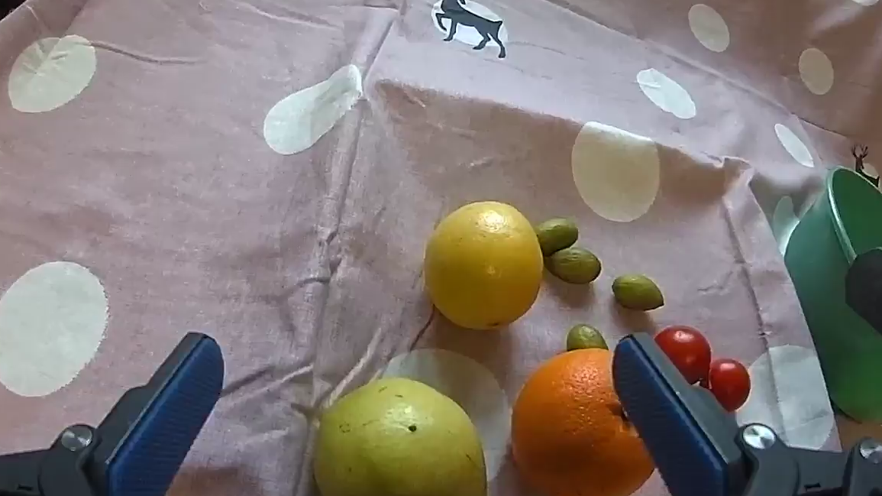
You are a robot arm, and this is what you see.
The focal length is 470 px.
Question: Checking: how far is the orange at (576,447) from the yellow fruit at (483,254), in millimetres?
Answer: 81 mm

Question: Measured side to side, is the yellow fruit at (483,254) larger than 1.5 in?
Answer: yes

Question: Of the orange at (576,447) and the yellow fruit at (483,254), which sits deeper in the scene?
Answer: the yellow fruit

